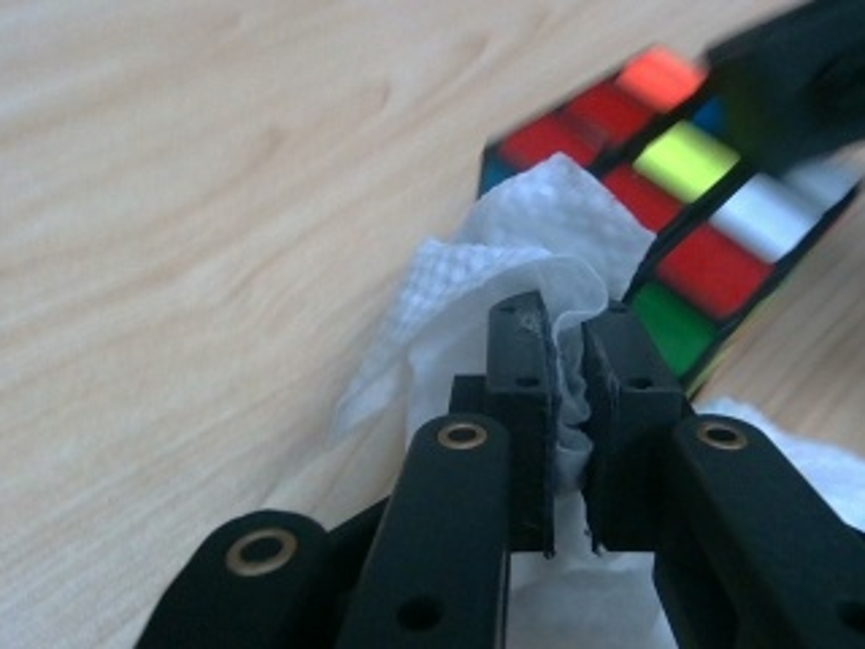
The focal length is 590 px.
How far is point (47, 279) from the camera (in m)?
0.146
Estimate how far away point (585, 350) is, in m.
0.086
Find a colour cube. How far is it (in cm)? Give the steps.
Position in the image: (736, 217)
Endpoints: (557, 107), (774, 285)
Size in pixels = √((774 − 557)² + (285 − 107)²) = 281 px
True size ≈ 5.3 cm
Distance = focal length × true size / size in pixels = 590 × 5.3 / 281 = 11.1 cm
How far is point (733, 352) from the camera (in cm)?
15.9
